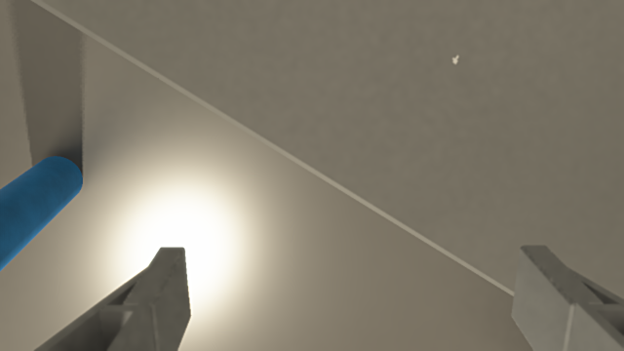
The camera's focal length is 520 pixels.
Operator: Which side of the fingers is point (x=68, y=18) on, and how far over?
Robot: left by 8.1 cm
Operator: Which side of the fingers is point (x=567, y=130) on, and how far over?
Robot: right by 7.6 cm
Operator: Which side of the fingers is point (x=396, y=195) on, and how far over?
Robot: right by 1.9 cm
